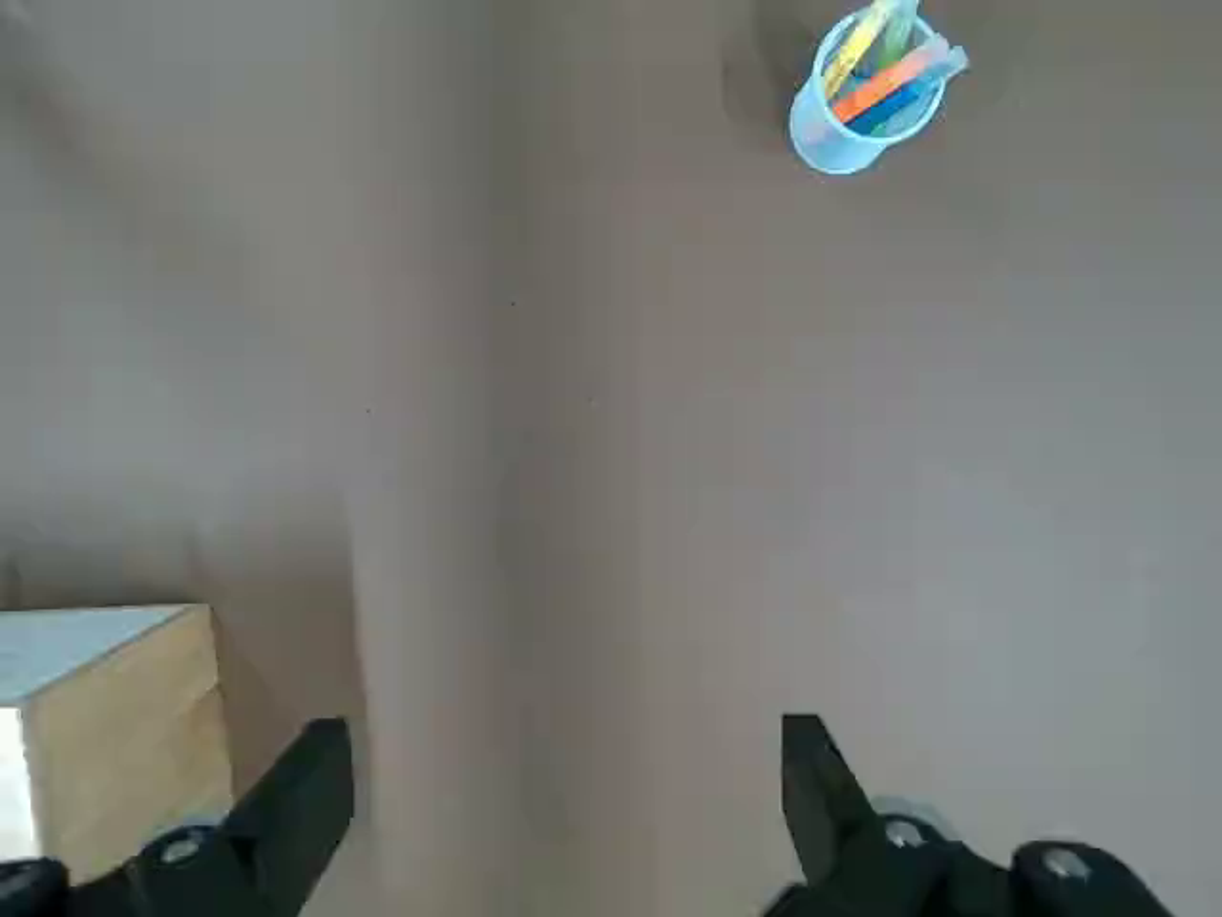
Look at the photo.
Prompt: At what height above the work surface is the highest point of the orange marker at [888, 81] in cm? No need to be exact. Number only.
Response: 11

